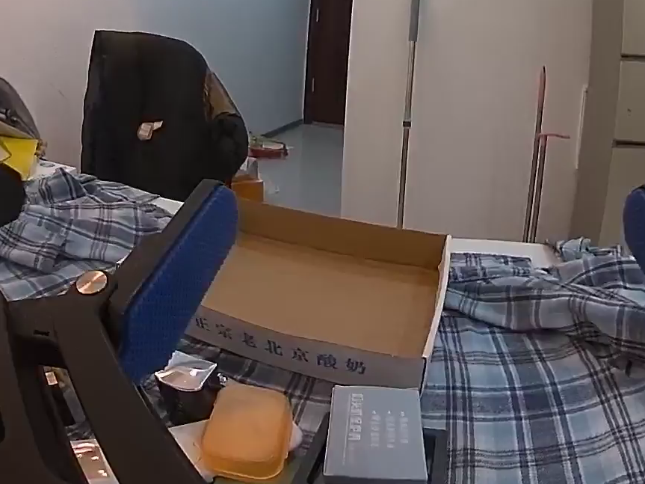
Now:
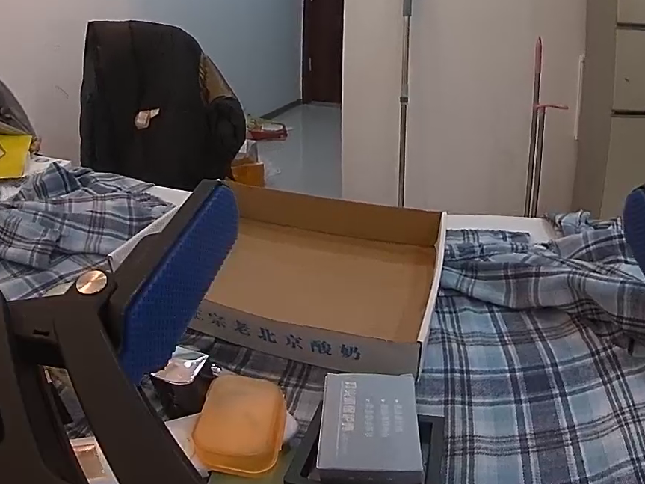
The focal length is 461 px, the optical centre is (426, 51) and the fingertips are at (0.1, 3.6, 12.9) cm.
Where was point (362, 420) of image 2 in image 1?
[368, 431]
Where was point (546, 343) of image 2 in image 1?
[546, 364]
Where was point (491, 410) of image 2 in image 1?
[492, 425]
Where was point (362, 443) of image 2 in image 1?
[368, 452]
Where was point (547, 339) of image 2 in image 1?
[547, 360]
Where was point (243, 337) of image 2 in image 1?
[249, 349]
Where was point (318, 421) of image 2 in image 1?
[325, 431]
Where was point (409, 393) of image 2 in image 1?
[415, 406]
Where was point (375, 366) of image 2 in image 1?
[381, 380]
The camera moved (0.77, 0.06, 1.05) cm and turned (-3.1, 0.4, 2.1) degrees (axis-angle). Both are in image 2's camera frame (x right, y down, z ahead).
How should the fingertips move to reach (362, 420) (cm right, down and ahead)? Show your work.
Same point in image 1: (368, 431)
Lens distortion: too large to triangulate
Depth by eye ~ 16.4 cm
Right of the camera ~ -3.1 cm
Down from the camera ~ 17.4 cm
Offset = (right, down, depth) - fingertips = (-3.1, 17.4, 16.4) - (0.1, 3.6, 12.9) = (-3.2, 13.8, 3.5) cm
Between the fingers? no
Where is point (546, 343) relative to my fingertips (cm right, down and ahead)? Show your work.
Same point in image 1: (546, 364)
Lens distortion: too large to triangulate
Depth by eye ~ 27.5 cm
Right of the camera ~ 8.6 cm
Down from the camera ~ 21.0 cm
Offset = (right, down, depth) - fingertips = (8.6, 21.0, 27.5) - (0.1, 3.6, 12.9) = (8.5, 17.4, 14.6) cm
Between the fingers? no
